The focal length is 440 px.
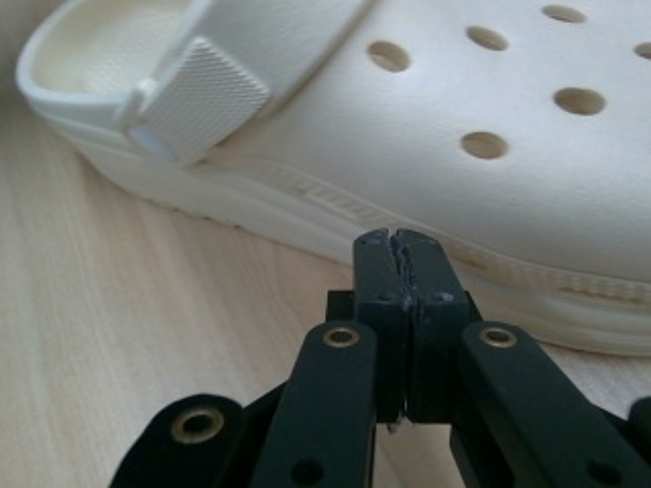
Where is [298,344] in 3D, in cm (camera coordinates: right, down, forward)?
(-0.9, 3.4, 14.9)

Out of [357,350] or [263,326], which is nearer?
[357,350]

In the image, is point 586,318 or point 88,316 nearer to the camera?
point 586,318

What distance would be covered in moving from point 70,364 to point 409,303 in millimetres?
146

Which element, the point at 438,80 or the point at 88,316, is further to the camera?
the point at 88,316

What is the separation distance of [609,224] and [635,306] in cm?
2.1

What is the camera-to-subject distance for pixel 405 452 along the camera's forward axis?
0.403 ft

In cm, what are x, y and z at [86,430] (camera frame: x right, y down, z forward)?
(-8.1, 6.4, 15.7)

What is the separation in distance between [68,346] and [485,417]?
164 millimetres

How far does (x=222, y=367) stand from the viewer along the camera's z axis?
0.500ft

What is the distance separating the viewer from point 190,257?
17.7 cm

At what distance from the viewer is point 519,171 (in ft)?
0.314

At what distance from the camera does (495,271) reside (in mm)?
113

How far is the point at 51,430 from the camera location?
0.525 ft

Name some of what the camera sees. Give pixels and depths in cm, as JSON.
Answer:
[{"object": "clog", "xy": [538, 153], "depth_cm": 9.7}]

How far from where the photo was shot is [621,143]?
0.094 meters

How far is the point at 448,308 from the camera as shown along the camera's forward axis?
0.247 ft

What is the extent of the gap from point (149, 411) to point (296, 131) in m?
0.105
